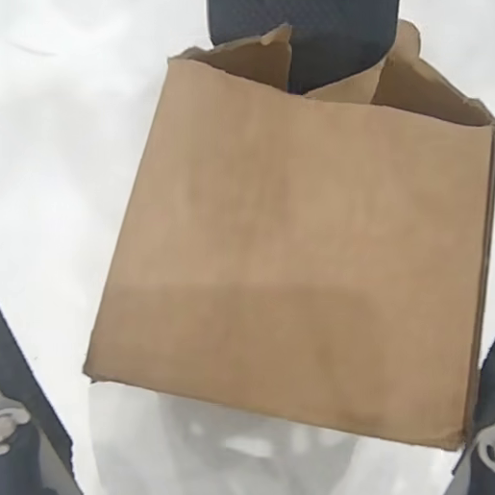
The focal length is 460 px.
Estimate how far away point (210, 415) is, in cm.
16.8
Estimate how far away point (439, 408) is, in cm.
9.4
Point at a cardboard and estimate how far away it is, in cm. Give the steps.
Pixel: (302, 256)
Edge pixels: (136, 177), (487, 250)
Size in the image = √((487 - 136)² + (250 - 177)²) = 359 px
Real size ≈ 8.2 cm
Depth = focal length × real size / size in the image = 460 × 8.2 / 359 = 10.5 cm
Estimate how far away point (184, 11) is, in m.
0.214
